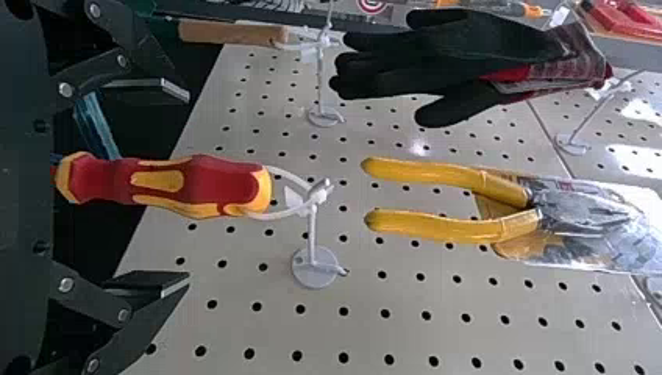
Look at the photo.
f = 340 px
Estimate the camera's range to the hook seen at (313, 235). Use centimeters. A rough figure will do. 20
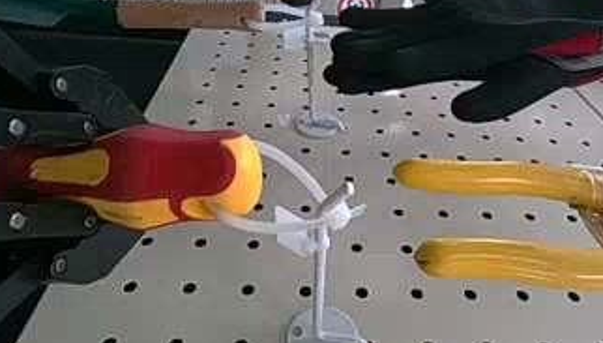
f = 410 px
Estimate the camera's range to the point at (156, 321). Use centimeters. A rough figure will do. 19
